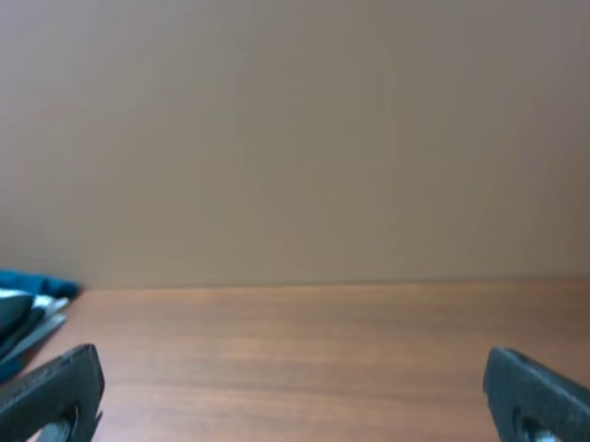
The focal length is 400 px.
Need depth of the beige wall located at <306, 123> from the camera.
about 53.3 centimeters

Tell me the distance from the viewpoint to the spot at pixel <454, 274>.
about 60.0 centimeters

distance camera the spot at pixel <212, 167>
about 60.1 centimeters

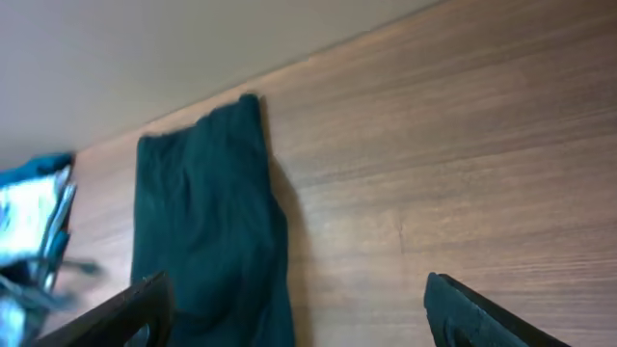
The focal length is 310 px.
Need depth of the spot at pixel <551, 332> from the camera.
about 26.8 centimeters

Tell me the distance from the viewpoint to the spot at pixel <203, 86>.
about 56.8 centimeters

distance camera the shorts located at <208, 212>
about 45.7 centimeters

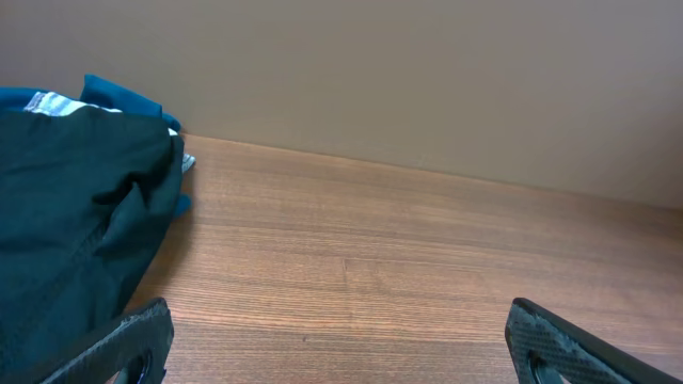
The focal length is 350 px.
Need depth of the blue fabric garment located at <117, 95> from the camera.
about 46.7 centimeters

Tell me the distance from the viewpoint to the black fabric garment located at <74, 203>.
about 26.3 centimeters

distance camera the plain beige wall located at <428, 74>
about 55.6 centimeters

